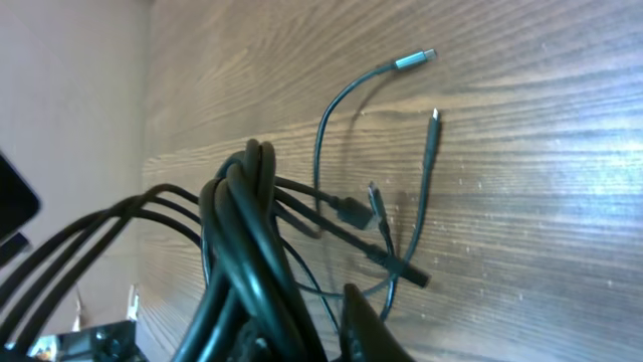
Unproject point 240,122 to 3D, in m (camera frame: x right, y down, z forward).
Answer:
(-0.106, -0.077, 0.444)

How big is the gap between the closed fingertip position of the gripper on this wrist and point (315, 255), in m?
0.230

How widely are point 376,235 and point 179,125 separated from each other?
487mm

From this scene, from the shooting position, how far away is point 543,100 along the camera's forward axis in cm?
18.7

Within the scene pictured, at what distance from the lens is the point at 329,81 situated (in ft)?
1.047

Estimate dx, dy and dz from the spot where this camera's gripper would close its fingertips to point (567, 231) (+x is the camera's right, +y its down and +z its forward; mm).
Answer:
(136, -6, 81)

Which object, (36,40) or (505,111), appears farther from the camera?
(36,40)

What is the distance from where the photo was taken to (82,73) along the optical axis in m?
0.717

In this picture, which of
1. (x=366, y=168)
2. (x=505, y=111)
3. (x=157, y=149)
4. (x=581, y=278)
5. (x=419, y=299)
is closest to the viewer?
(x=581, y=278)

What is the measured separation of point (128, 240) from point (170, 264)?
0.227 metres

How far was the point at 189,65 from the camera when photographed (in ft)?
1.945

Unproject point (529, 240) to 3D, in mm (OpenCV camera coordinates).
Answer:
(123, 36, 189)

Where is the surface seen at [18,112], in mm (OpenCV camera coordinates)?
(-600, -134, 645)

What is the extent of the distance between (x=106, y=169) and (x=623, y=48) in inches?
34.11

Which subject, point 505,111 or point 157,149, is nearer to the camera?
point 505,111

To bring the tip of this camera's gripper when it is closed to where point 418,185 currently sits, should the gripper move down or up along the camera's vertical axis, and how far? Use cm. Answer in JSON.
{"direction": "up", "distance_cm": 3.0}

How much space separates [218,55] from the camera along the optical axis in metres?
0.505

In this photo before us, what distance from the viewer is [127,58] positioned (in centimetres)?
77.8

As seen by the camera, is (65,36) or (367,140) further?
(65,36)

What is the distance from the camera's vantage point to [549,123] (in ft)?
0.605

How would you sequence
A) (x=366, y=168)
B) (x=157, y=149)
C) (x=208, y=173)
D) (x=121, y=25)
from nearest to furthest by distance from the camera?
(x=366, y=168) → (x=208, y=173) → (x=157, y=149) → (x=121, y=25)

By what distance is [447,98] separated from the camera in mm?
230

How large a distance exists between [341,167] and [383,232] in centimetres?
7.4

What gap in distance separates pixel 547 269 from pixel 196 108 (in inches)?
21.10

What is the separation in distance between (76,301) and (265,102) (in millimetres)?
654

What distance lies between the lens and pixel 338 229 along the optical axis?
290mm

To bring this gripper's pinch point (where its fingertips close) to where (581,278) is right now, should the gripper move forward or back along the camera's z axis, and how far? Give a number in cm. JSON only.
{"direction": "forward", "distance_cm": 7.6}
